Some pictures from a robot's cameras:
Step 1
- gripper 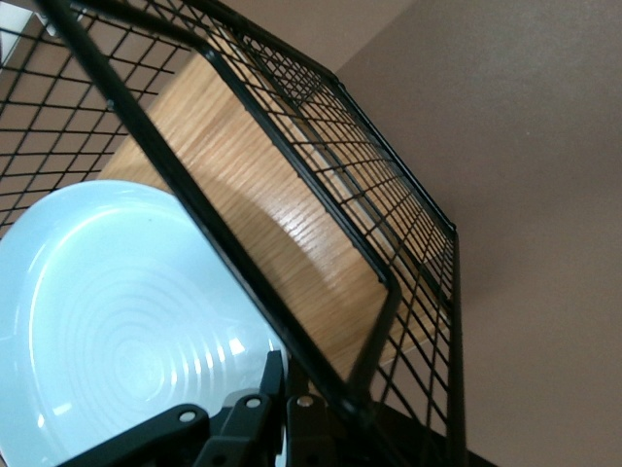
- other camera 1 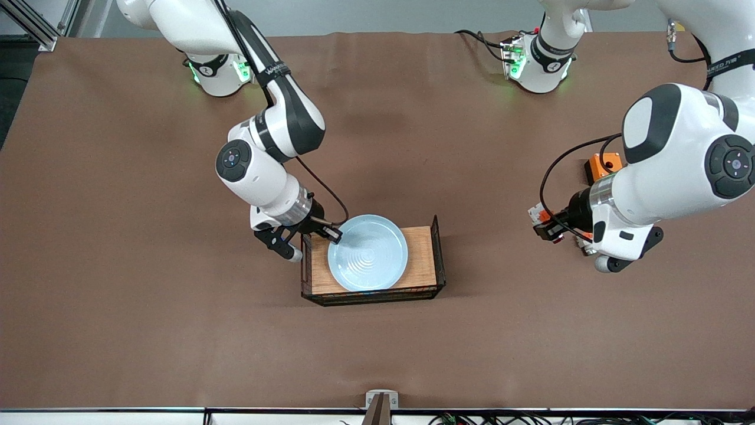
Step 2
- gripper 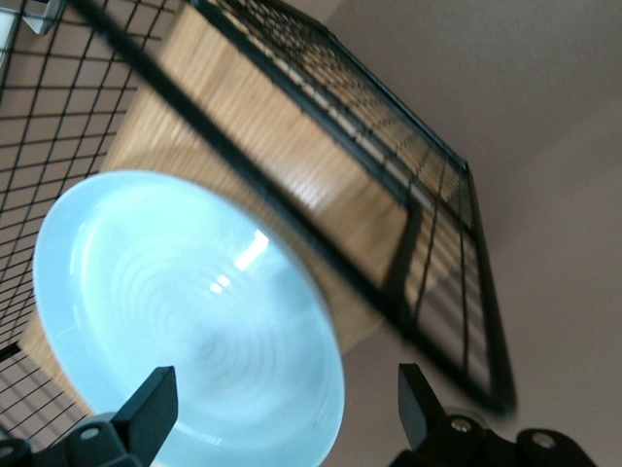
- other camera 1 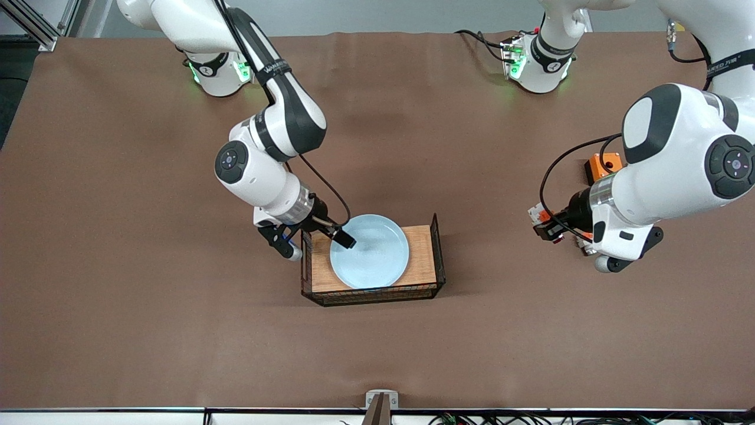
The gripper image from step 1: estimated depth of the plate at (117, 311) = 7 in.
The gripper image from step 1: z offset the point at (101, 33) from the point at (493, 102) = 4 in.
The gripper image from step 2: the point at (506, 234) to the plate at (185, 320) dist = 9 in.
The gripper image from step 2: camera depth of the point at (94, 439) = 4 in.
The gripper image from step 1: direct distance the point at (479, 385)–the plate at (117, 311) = 11 in.
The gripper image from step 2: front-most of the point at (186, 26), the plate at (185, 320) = The point at (186, 26).
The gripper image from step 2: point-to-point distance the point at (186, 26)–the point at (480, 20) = 8 in.
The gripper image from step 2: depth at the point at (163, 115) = 7 in.
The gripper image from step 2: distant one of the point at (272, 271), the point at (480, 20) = The point at (480, 20).
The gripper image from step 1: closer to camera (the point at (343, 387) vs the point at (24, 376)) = The point at (343, 387).
